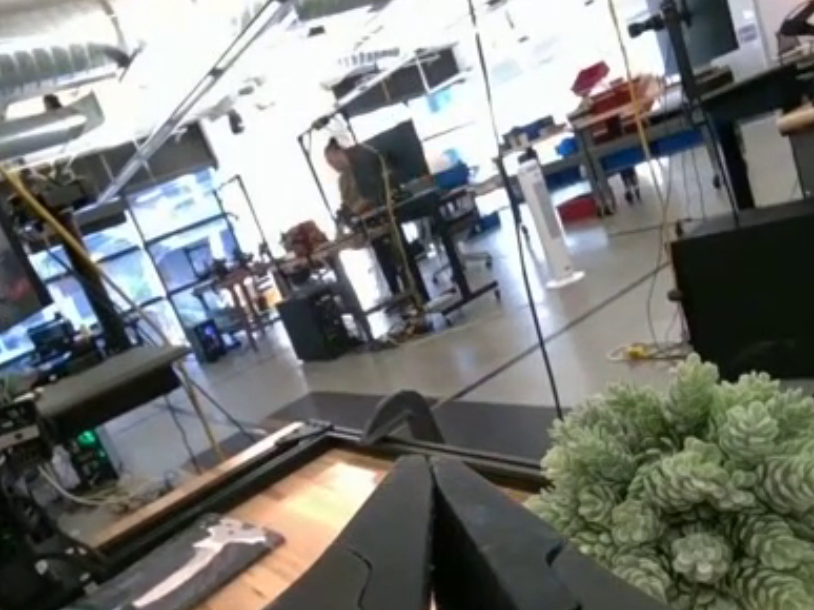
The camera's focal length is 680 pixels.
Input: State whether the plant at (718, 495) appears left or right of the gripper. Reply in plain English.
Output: It's right for the plant at (718, 495).
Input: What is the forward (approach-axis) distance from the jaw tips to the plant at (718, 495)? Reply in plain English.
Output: Approximately 134mm.
